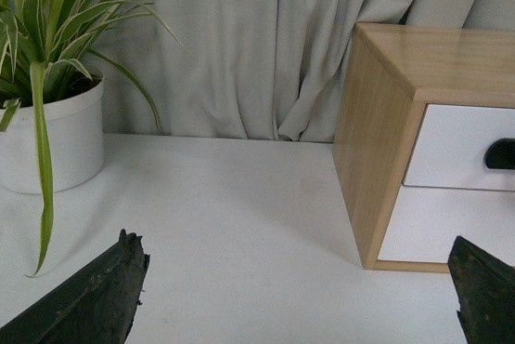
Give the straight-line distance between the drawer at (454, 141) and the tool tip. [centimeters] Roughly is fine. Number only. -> 28
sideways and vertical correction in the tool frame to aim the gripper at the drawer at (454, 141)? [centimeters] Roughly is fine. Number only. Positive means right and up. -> (16, -7)
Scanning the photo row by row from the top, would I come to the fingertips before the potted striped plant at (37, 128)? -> no
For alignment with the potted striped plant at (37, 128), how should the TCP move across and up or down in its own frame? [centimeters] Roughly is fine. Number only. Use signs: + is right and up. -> (-23, -7)
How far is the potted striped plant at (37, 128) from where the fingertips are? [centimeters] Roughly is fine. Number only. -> 35
